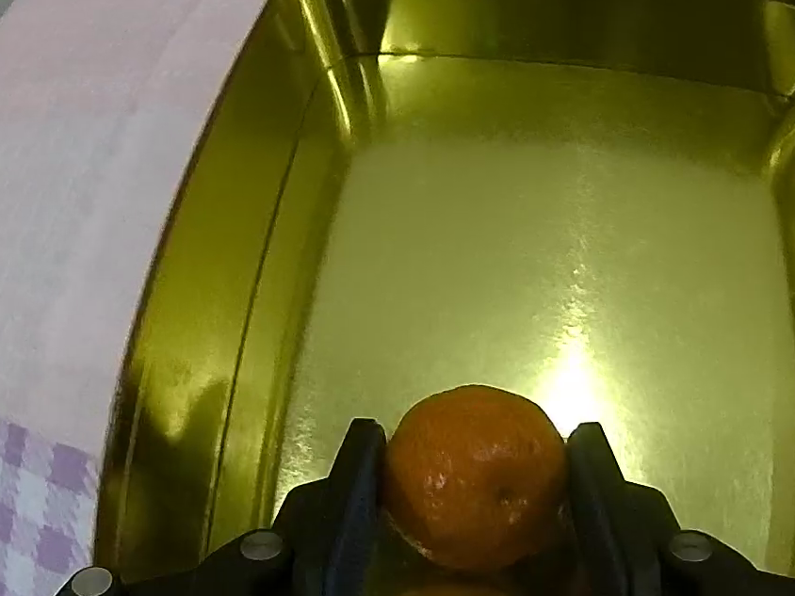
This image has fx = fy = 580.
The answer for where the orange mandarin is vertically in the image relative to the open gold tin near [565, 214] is down.
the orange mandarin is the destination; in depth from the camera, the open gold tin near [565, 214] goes closer
